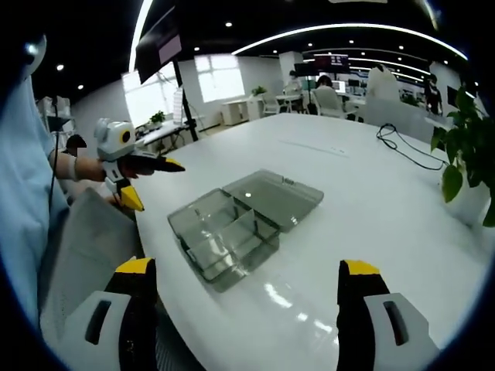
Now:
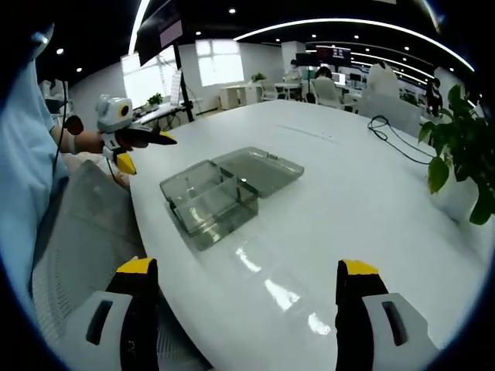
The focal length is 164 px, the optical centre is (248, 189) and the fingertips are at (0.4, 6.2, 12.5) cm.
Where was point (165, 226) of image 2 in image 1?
[177, 263]
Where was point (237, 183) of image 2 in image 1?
[255, 216]
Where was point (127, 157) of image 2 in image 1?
[132, 191]
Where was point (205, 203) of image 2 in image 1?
[220, 240]
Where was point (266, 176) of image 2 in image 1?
[284, 205]
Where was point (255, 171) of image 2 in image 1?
[272, 199]
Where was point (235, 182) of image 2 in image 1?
[252, 215]
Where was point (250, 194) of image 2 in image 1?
[271, 229]
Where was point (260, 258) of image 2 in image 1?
[285, 297]
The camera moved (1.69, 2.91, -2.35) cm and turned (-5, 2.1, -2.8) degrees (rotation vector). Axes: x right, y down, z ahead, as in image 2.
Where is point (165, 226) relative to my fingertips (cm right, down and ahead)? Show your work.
Same point in image 1: (177, 263)
Lens distortion: too large to triangulate
Depth ≈ 25.9 cm
Right of the camera ≈ -14.7 cm
Down from the camera ≈ 6.5 cm
Offset = (right, down, depth) − fingertips = (-14.7, 6.5, 25.9) − (0.4, 6.2, 12.5) = (-15.1, 0.3, 13.4) cm
Is that point where the fingertips would close? no
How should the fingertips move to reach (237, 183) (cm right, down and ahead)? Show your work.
Same point in image 1: (255, 216)
Lens distortion: small
Without the rotation = (255, 216) rotated by (5, -2.1, 2.8) degrees = (248, 202)
Disparity in y = 202 − 183 = 19 px
Pixels from centre = 202 − 189 = 13 px
Depth = (focal length × move down − pixels from centre × move ahead) / disparity = (164 × 2.91 − 13 × (-2.35)) / 19 = (477.24 − (-30.55)) / 19 = 507.79 / 19 = 26.7 cm
Right of the camera = (x − centre x) × depth / focal length = (237 − 248) × 26.7 / 164 = -1.8 cm
Down from the camera = (y − centre y) × depth / focal length = (183 − 189) × 26.7 / 164 = -1.0 cm
Offset = (right, down, depth) − fingertips = (-1.8, -1.0, 26.7) − (0.4, 6.2, 12.5) = (-2.2, -7.2, 14.2) cm
Is that point where the fingertips would close? no
